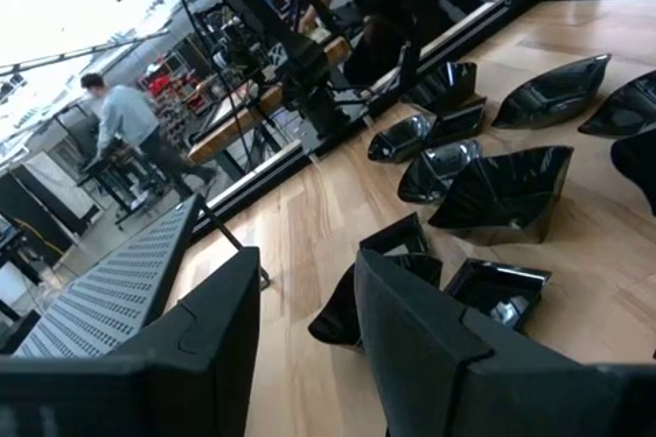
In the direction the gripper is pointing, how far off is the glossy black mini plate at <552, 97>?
31 centimeters
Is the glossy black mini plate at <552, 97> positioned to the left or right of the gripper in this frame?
right
